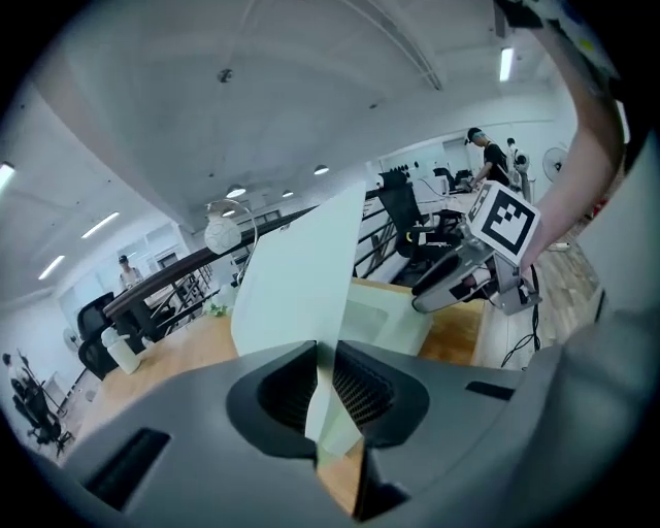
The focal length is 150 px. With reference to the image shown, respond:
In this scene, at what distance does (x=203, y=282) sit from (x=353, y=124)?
6488mm

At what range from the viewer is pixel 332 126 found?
3.767 metres

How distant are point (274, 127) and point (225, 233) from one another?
421.5cm

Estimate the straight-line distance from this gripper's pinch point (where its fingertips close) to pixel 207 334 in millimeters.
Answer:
547

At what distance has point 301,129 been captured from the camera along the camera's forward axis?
11.397 feet

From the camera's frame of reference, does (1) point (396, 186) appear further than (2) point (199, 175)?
No

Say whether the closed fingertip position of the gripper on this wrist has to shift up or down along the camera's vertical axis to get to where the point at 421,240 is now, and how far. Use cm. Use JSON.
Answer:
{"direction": "up", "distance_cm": 27.0}

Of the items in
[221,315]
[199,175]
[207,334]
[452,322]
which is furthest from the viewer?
[199,175]

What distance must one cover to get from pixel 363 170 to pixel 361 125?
1633mm

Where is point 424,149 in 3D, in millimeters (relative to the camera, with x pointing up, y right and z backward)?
(4247, 3525, -4401)

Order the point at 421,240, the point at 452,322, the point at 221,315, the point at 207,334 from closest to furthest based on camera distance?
the point at 452,322 → the point at 207,334 → the point at 221,315 → the point at 421,240

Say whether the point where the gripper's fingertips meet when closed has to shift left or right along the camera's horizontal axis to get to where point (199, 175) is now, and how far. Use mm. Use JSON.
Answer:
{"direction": "left", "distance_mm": 3554}

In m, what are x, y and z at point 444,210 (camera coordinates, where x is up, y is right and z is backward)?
(0.542, 1.181, -1.316)

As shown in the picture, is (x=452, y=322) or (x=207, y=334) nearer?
(x=452, y=322)

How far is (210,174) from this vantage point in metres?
3.449

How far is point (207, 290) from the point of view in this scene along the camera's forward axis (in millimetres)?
3584

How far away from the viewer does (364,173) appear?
527.5 centimetres

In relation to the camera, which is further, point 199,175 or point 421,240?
point 199,175

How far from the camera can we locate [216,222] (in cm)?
45.9

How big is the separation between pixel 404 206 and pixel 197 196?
19.888 ft

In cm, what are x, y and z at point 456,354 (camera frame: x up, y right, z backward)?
(-13.1, 18.5, -16.9)

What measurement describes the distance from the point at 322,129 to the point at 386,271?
4682mm

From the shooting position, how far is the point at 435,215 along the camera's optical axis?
1.395m

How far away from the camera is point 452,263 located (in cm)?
19.7

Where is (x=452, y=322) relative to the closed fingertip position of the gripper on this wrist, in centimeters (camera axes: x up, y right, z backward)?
(-4.7, 20.5, -10.8)

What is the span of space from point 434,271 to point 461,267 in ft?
0.248

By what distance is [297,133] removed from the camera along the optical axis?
3.596 m
